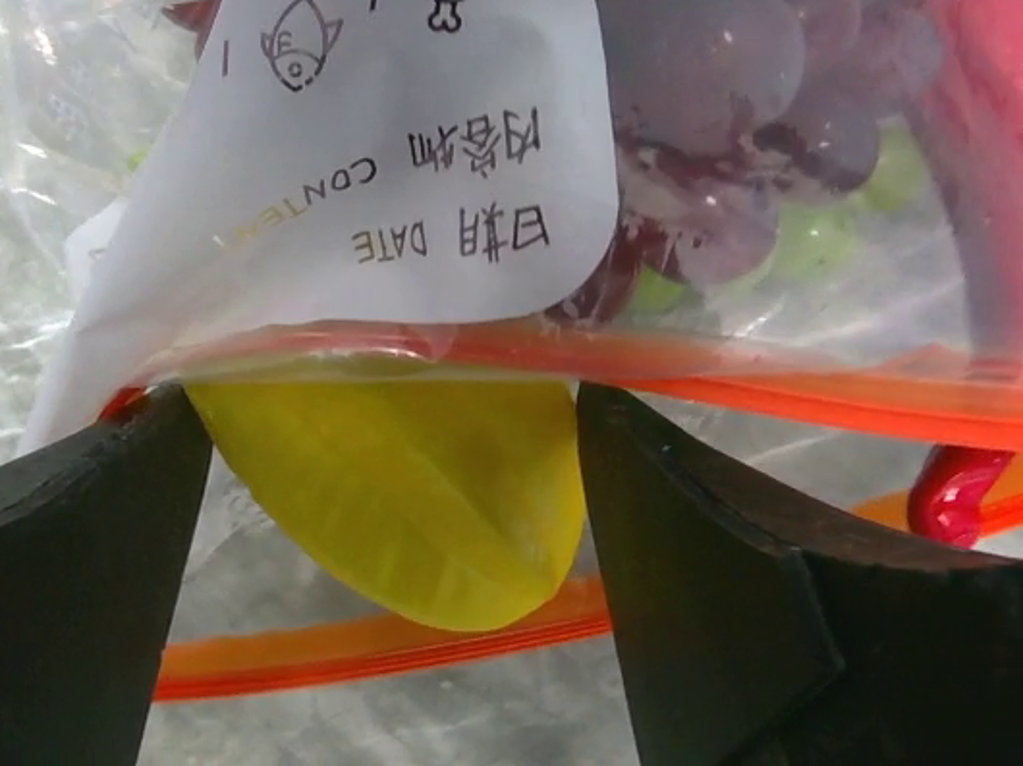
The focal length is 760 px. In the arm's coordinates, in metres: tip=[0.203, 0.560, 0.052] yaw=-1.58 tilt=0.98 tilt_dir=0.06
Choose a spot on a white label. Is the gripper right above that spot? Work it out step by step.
White label: pixel (387, 149)
Going straight down, the gripper lands at: (393, 392)
Error right in the image ≈ 0.007 m
Error up in the image ≈ 0.036 m
Image right, in the arm's axes = (cos(yaw), sin(yaw)) = (cos(-1.58), sin(-1.58)) = (-0.009, -1.000)
Image up, in the arm's axes = (-sin(yaw), cos(yaw)) = (1.000, -0.009)
Move = error right × image right + error up × image up = 0.007 × (-0.009, -1.000) + 0.036 × (1.000, -0.009) = (0.036, -0.007) m
New position = tip + move = (0.203, 0.560) + (0.036, -0.007) = (0.239, 0.553) m
Distance to move = √(0.036² + (-0.007)²) = 0.037 m
Lined up (within 0.02 m)? 0.037 ≥ 0.02, so no
